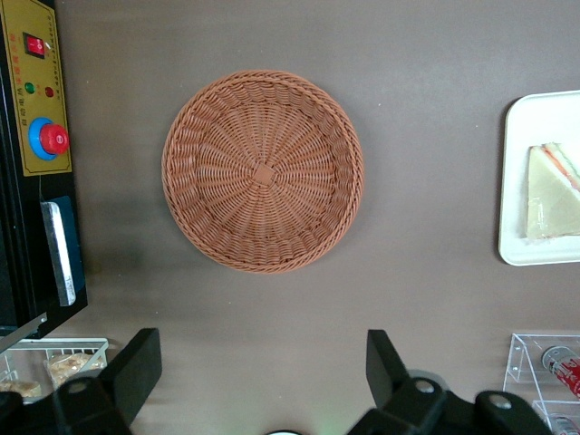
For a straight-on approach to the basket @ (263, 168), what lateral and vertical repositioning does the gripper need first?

3.0 cm left and 7.1 cm up

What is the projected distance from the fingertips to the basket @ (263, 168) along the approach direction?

39.5 cm

